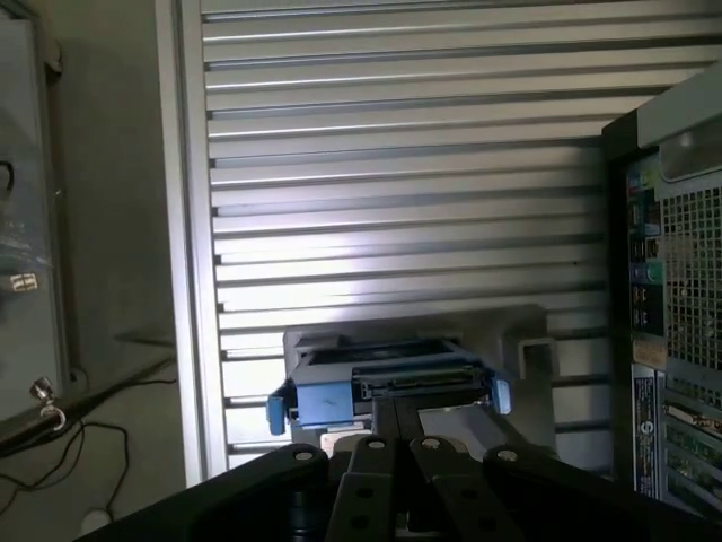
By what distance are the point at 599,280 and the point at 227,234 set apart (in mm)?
313

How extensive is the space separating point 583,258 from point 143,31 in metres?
1.29

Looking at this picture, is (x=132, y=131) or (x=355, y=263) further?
(x=132, y=131)

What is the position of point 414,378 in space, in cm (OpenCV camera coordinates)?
(2.7, 5.1, 21.9)

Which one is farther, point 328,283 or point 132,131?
point 132,131

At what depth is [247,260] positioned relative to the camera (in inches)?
14.54

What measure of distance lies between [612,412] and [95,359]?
49.25 inches

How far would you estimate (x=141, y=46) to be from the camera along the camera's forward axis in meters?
1.18

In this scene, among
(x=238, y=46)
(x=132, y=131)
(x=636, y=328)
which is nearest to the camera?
(x=636, y=328)

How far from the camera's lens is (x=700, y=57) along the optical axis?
0.36 meters

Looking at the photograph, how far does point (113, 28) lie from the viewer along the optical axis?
3.891ft

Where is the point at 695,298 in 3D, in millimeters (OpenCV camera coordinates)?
(216, 15, 283)

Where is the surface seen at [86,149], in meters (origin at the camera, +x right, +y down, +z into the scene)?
(-0.740, -0.341, 1.186)

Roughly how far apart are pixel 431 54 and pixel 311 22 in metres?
0.10

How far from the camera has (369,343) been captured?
13.93 inches

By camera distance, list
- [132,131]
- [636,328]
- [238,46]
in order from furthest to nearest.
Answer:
[132,131] → [238,46] → [636,328]

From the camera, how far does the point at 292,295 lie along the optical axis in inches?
14.50

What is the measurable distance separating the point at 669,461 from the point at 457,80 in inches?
13.55

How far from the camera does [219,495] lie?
0.278 feet

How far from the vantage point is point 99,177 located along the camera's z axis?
1185 mm

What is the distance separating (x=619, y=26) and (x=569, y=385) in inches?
11.80

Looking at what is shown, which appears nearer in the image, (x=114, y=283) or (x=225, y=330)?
(x=225, y=330)

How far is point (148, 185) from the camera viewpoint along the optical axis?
1.18 meters
